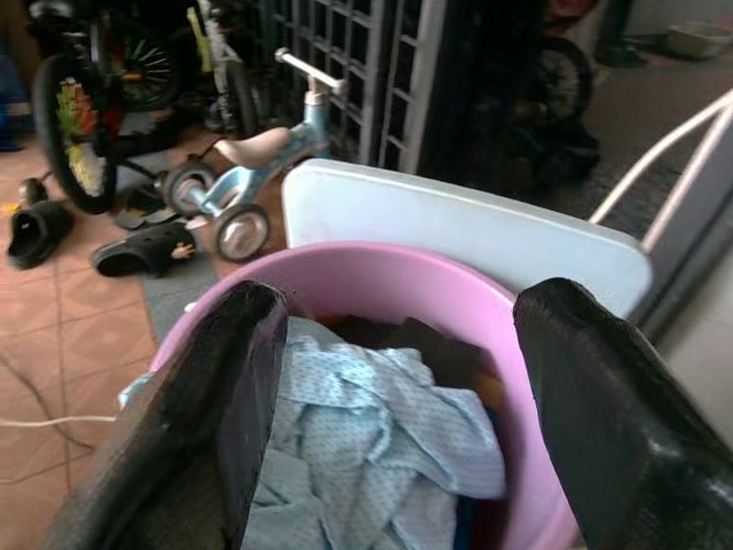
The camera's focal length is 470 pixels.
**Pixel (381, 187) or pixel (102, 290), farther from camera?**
pixel (102, 290)

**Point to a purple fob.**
I'd need a view that shows the purple fob, and this one doesn't.

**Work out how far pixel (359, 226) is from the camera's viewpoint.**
51.1 cm

